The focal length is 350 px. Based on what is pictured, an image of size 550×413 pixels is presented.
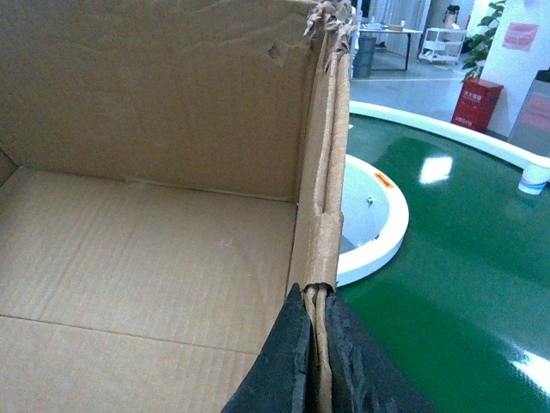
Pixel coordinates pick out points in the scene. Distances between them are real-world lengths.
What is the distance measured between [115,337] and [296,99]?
21.9cm

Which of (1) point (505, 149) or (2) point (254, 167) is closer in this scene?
(2) point (254, 167)

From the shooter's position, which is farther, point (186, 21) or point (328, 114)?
point (186, 21)

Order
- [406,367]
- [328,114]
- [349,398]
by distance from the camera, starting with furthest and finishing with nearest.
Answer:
[406,367]
[328,114]
[349,398]

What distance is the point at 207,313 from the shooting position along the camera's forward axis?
27.0 centimetres

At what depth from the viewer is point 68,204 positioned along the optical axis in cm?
32.8

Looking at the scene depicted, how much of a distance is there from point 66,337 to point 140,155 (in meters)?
0.159

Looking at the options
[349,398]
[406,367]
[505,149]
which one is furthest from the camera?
[505,149]

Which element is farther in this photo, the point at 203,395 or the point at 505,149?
the point at 505,149

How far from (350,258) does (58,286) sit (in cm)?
40.7

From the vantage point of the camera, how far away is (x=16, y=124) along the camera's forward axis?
299 millimetres

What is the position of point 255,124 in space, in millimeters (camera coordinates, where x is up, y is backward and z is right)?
(68, -262, -19)

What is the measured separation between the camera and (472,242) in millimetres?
687

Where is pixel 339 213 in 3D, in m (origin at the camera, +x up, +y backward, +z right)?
(0.000, -0.105, 0.018)

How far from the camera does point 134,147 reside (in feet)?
0.996

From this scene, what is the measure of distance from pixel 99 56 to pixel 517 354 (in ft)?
1.932

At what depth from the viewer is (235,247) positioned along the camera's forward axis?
1.003 feet

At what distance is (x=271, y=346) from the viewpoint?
0.072 m

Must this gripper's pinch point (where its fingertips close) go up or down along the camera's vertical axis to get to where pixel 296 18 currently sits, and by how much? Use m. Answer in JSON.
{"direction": "up", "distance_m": 0.133}

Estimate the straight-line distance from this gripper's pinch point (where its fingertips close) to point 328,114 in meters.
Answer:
0.073

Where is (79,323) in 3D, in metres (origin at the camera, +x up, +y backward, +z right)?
(-0.085, -0.263, -0.154)

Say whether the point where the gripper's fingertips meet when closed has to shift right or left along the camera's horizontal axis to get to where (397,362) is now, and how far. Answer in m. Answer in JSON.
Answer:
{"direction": "right", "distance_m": 0.144}

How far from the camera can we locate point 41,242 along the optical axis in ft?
0.997

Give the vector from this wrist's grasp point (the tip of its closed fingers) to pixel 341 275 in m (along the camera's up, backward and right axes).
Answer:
(-0.075, -0.439, 0.086)

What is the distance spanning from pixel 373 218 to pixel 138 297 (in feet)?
1.901

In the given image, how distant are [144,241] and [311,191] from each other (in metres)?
0.231

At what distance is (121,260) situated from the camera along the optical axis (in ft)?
0.972
